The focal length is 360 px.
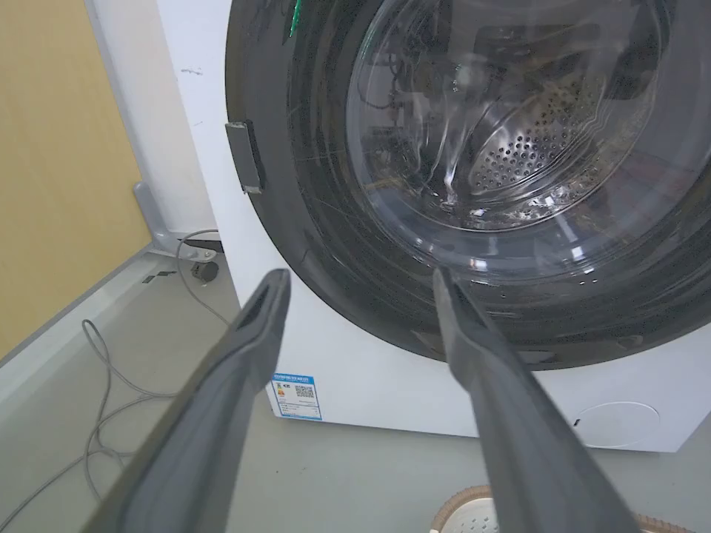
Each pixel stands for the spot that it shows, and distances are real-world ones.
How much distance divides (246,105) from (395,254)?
19.5 centimetres

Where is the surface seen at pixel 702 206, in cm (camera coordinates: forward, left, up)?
(27.5, -28.6, 4.9)

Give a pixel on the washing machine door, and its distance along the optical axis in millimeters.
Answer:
[315,221], 343 millimeters

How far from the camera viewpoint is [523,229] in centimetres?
37.5

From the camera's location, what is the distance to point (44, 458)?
604 millimetres

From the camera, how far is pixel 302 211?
13.25 inches

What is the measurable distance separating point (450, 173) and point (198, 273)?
83.2cm

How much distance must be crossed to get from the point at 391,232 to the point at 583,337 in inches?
8.66

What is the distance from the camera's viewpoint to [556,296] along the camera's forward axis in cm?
35.6

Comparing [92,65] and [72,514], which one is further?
[92,65]

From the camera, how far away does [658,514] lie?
45.2 centimetres

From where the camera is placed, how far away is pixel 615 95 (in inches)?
11.75

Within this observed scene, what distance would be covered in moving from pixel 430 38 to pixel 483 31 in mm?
43

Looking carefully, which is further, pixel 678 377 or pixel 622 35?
pixel 678 377

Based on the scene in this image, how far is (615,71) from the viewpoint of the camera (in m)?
0.287

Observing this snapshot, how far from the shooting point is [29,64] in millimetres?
677

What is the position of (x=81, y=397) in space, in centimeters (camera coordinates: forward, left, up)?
(70.7, 53.2, -25.5)

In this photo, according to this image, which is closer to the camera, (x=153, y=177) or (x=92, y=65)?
(x=92, y=65)
